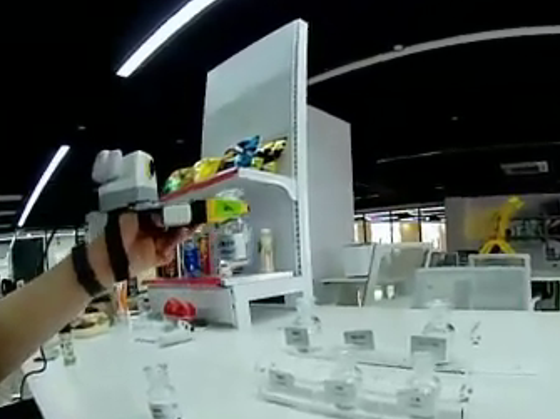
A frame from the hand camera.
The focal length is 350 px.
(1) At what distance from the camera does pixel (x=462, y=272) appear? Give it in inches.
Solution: 46.3 in
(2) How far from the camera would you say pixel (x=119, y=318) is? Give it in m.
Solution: 1.308 m
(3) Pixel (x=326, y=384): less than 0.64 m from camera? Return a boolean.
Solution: True
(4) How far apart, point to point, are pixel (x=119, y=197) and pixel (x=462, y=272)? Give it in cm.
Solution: 119.8 cm
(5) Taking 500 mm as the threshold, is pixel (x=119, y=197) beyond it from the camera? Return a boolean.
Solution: False
